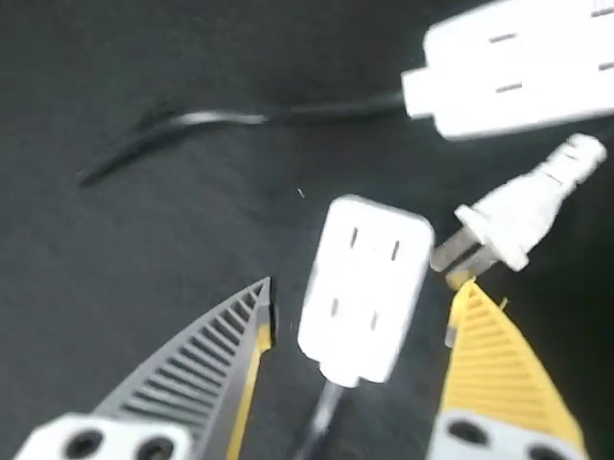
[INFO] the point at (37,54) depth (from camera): 0.160 m
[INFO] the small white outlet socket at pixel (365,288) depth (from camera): 0.124 m
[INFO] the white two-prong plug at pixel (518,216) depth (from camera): 0.119 m
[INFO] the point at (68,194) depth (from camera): 0.166 m
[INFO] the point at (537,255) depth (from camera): 0.123 m
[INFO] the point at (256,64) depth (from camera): 0.138 m
